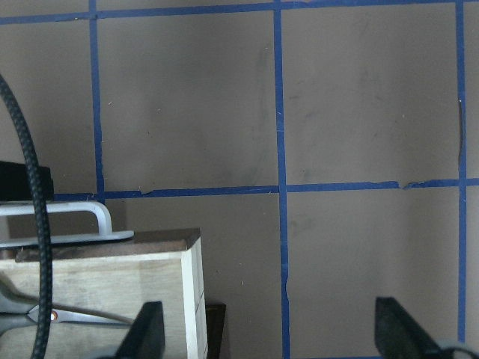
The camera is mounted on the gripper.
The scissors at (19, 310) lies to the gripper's left.
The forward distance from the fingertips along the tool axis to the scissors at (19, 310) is 172 millimeters.
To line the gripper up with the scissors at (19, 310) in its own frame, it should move 234 millimeters left and 90 millimeters down.
